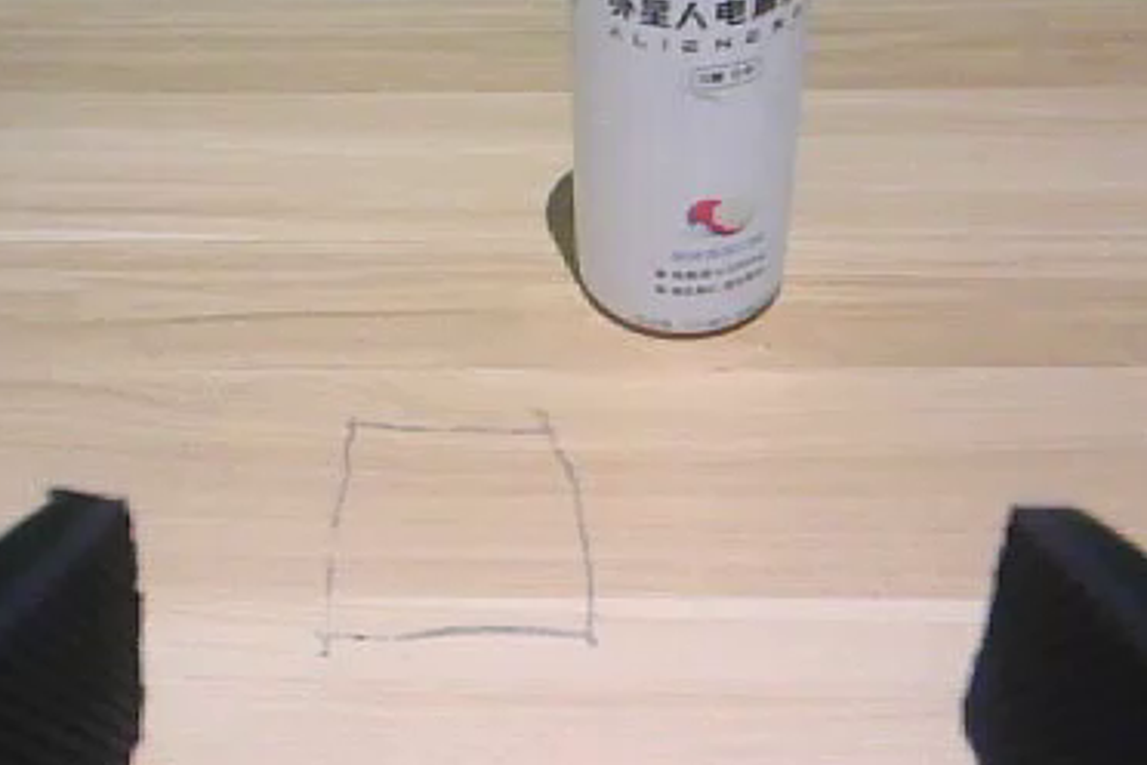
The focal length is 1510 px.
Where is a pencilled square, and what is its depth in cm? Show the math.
Location: (457, 532)
Edge pixels: (328, 538), (587, 530)
Size in pixels = sqrt((587 - 328)**2 + (538 - 530)**2) = 259 px
Actual size ~ 6.9 cm
Distance = focal length * actual size / size in pixels = 1510 * 6.9 / 259 = 40.2 cm
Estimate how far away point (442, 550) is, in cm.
40.3
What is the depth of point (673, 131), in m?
0.40
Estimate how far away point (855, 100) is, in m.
0.55
